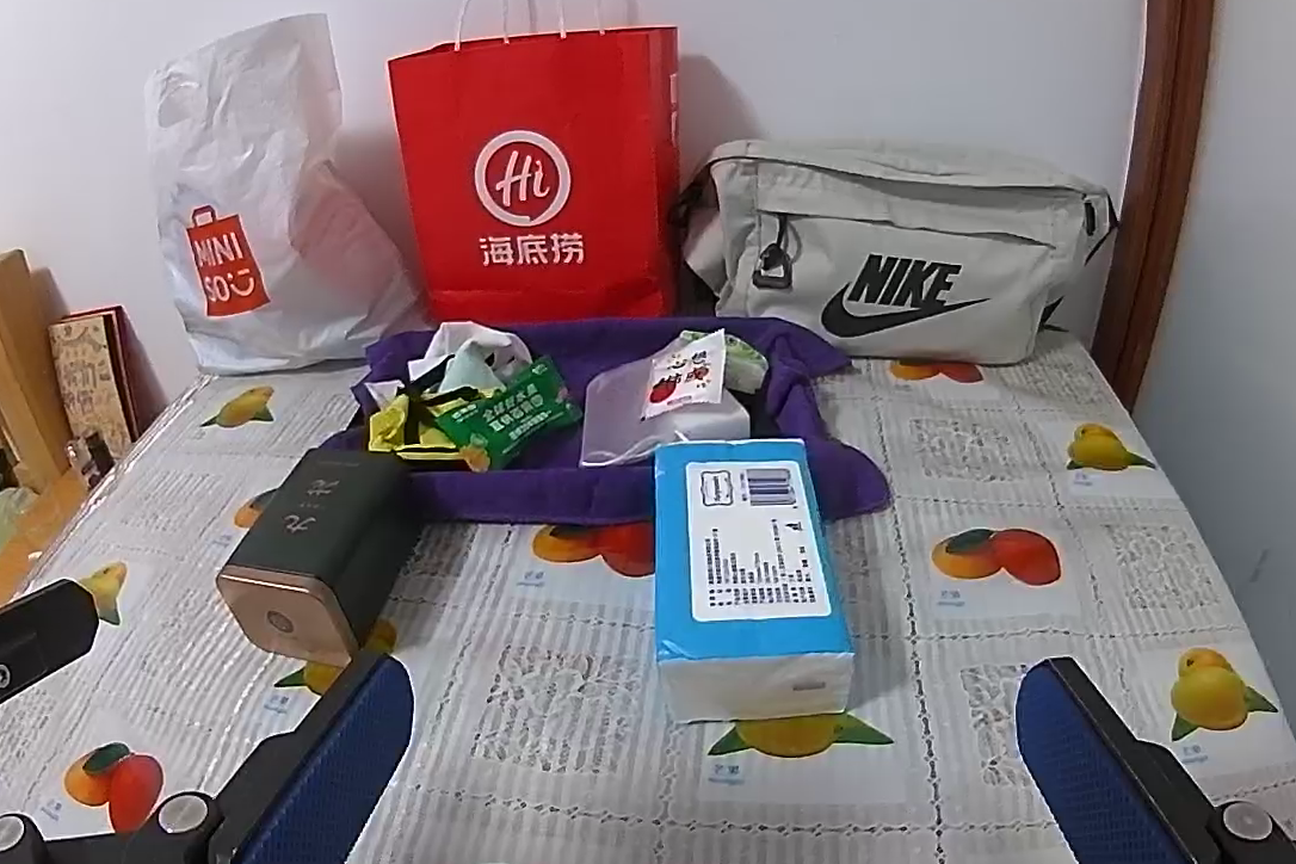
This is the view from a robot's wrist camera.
bigger irl out of the blue tissue pack and the grey Nike pouch: the grey Nike pouch
The blue tissue pack lies, in relation to the purple towel seen at [544, 487], on the right side of it in the image.
The side of the image the blue tissue pack must move toward to reach the green packet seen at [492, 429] is the left.
Answer: to be horizontally centred in the photo, the grey Nike pouch moves left.
The way the blue tissue pack must go, vertically in the frame, to land at the purple towel seen at [544, 487] is up.
Pushing the blue tissue pack to the green packet moves it, in depth from the camera, farther
The answer for where the grey Nike pouch is vertically in the image relative to the green packet is up.
